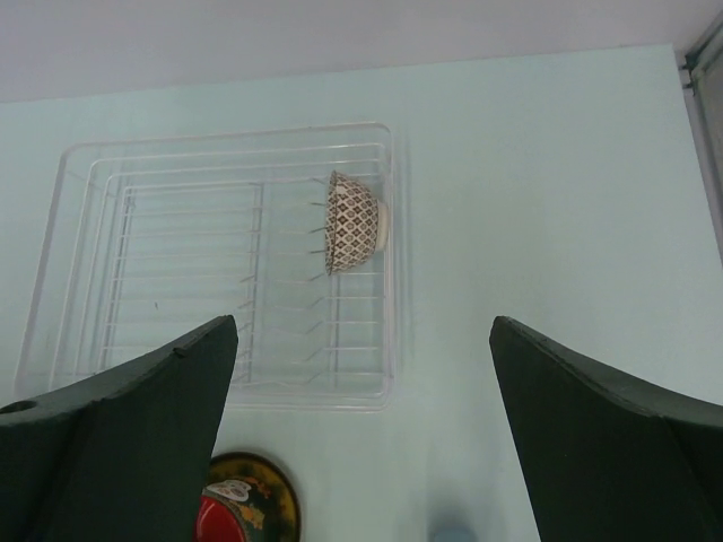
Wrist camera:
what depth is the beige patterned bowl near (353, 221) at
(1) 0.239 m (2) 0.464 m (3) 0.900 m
(2)
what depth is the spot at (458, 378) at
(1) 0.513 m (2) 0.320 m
(1)
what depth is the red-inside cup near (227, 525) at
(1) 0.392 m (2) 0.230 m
(1)
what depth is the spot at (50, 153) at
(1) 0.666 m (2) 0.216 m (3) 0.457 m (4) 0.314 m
(1)
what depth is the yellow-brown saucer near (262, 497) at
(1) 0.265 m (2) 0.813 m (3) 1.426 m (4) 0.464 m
(4)
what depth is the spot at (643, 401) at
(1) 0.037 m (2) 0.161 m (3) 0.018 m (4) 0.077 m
(4)
